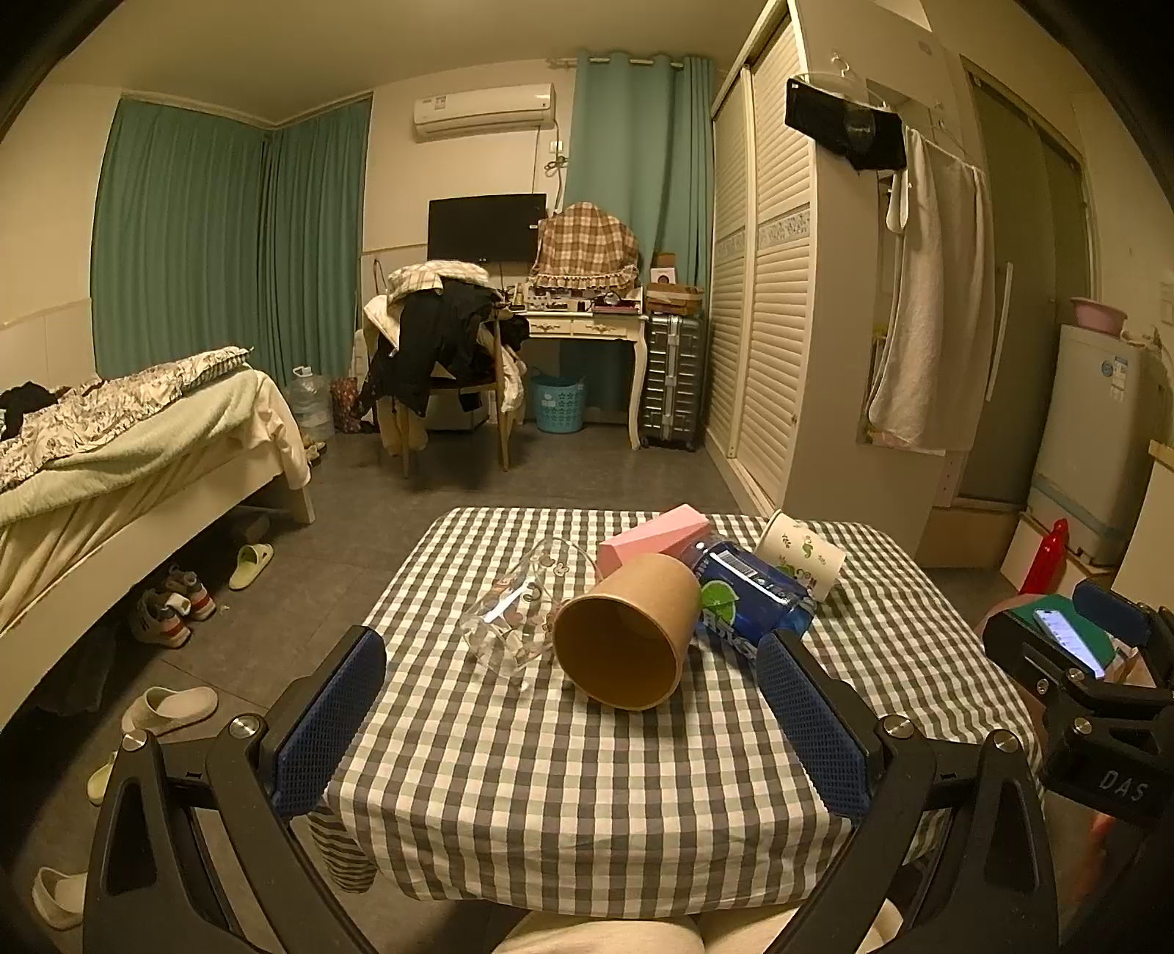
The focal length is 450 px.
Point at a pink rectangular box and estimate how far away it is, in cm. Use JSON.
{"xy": [654, 540], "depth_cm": 38.2}
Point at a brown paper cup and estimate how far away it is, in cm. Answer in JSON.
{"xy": [632, 639], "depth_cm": 32.6}
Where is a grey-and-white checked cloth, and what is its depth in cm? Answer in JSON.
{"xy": [588, 793], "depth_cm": 21.7}
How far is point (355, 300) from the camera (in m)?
2.604
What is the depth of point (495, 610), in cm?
29.0
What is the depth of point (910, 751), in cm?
5.5
